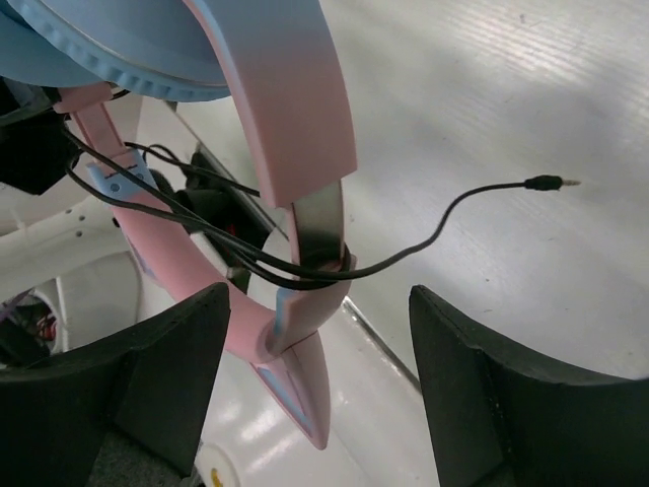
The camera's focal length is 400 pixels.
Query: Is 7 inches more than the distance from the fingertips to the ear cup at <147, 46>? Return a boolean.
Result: true
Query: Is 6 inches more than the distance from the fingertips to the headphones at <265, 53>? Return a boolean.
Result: true
